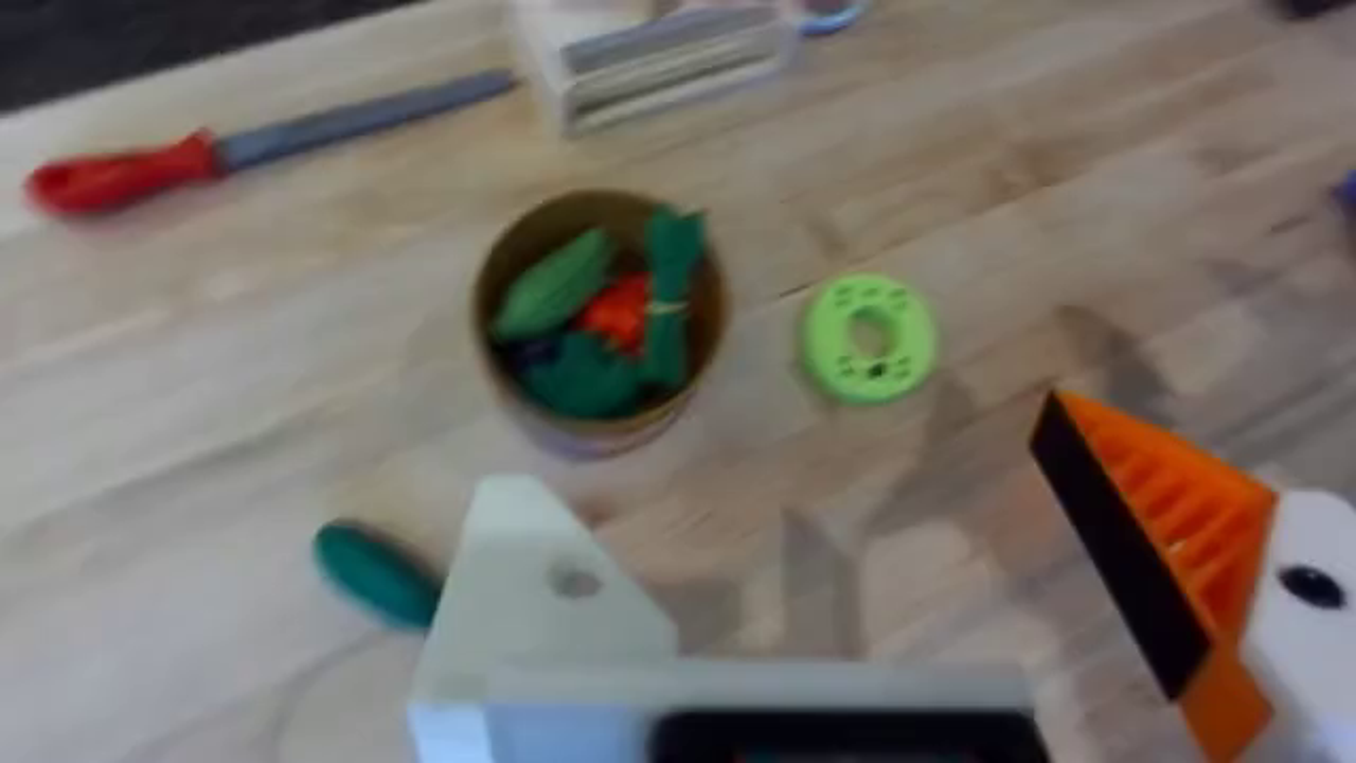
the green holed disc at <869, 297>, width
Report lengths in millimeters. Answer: 89mm
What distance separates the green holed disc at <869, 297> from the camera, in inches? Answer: 20.5in
